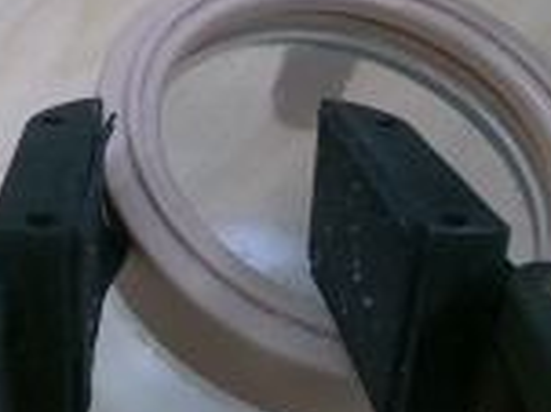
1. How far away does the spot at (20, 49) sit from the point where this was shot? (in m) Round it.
0.24 metres.
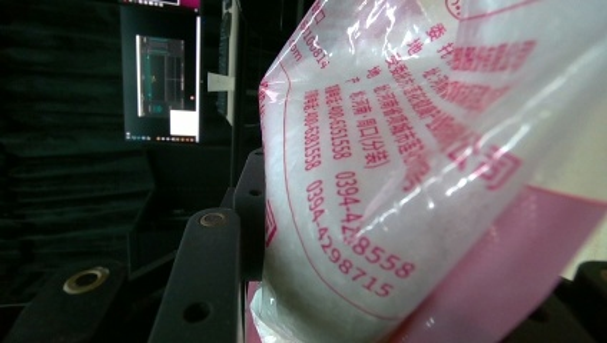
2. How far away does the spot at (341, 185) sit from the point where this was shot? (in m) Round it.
0.07 metres.
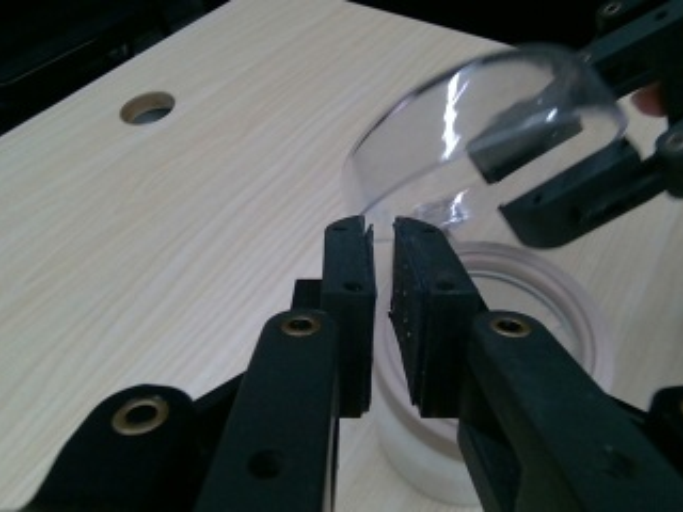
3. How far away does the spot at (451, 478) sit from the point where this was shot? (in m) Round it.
0.18 metres.
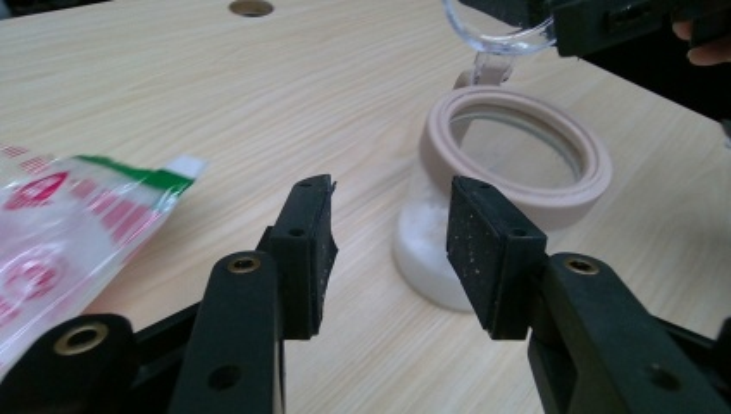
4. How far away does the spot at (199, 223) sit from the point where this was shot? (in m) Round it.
0.22 metres.
